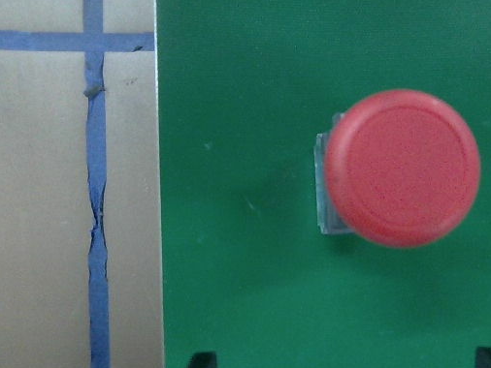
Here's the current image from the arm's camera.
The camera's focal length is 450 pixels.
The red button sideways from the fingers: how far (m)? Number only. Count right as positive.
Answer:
+0.015
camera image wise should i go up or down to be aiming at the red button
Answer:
up
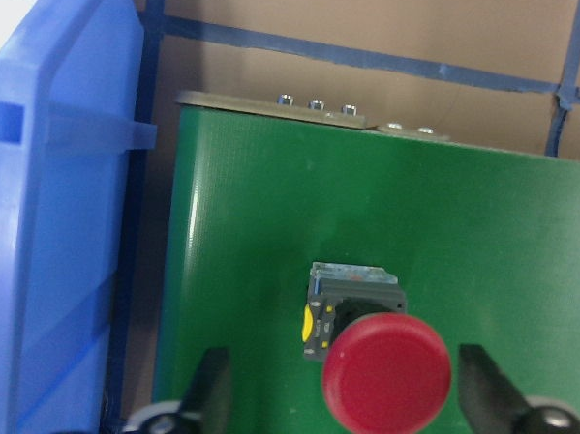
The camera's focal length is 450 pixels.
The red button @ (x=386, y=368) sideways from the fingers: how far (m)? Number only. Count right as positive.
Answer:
+0.013
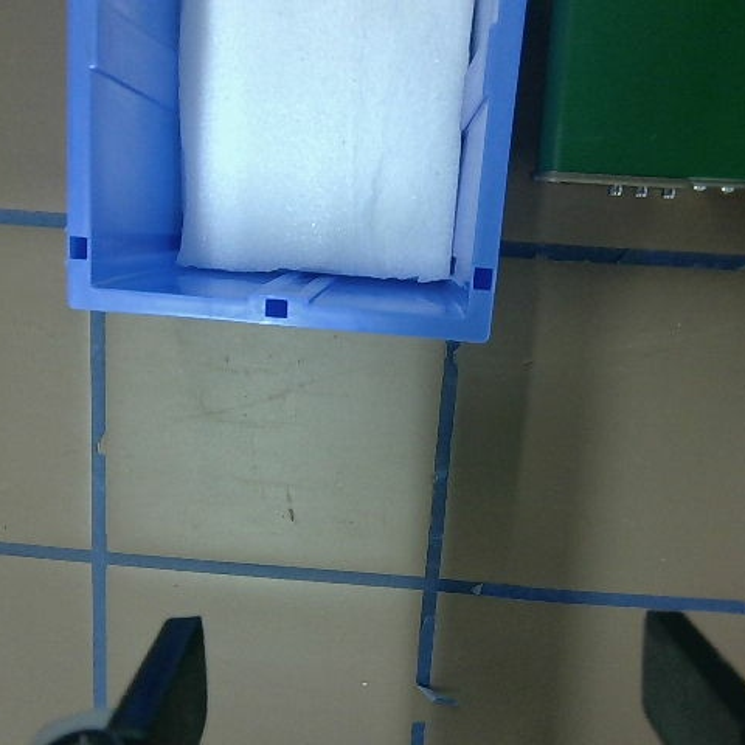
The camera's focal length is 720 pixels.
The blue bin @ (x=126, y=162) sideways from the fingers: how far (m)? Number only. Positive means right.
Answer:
-0.135
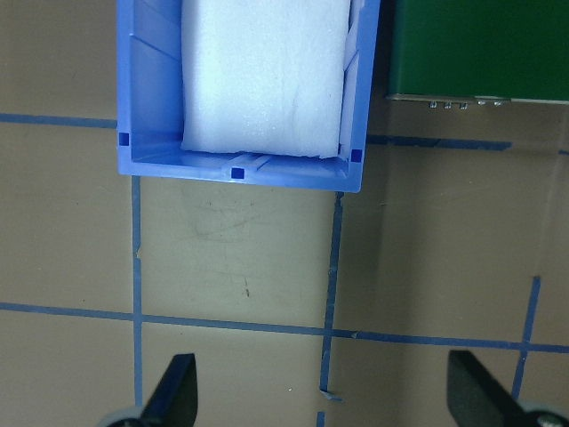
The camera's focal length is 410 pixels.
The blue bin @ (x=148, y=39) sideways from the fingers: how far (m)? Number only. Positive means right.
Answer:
-0.131
